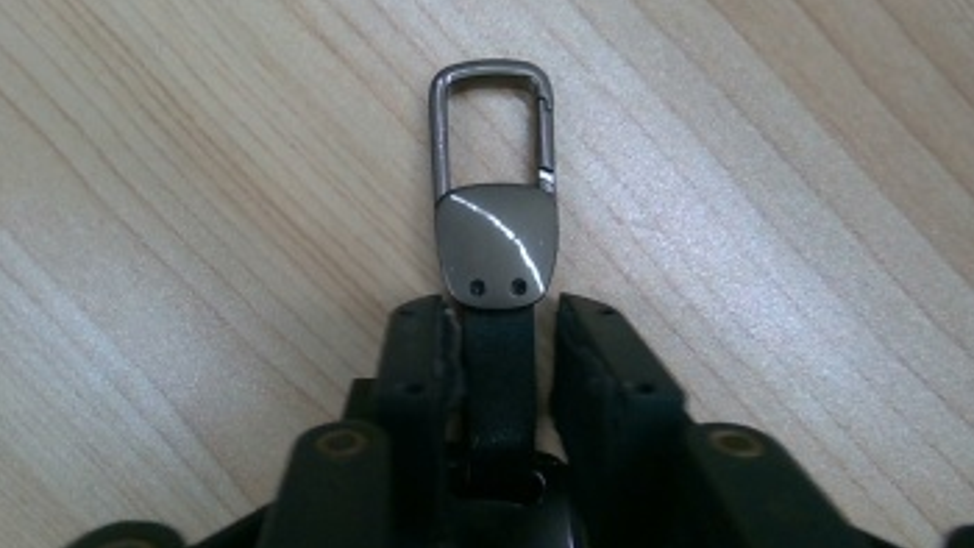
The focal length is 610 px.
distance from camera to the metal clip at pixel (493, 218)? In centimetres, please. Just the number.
8.5

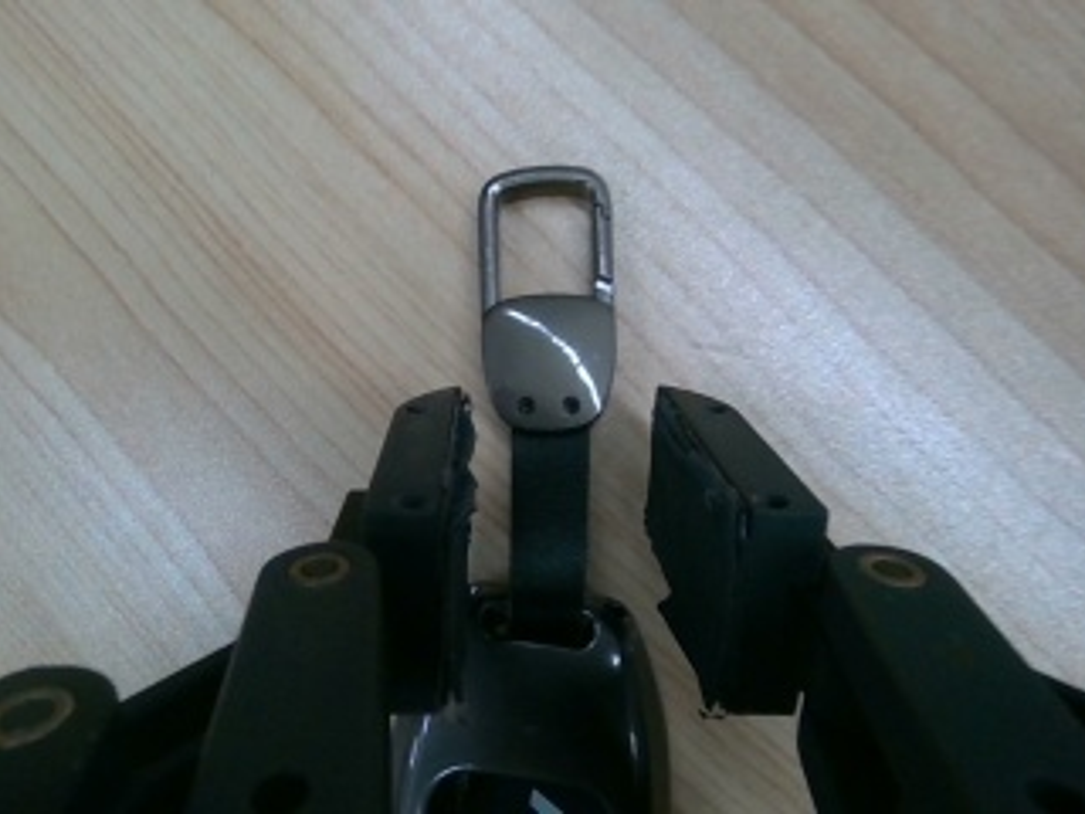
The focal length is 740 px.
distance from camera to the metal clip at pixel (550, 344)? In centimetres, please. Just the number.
11.2

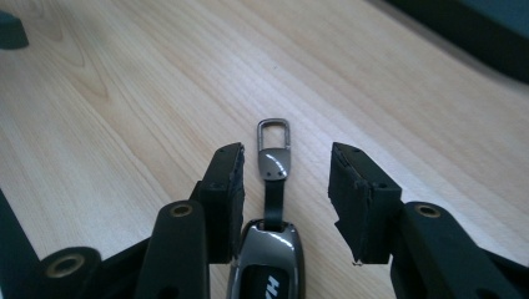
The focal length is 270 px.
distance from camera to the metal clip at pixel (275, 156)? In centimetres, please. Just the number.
16.9

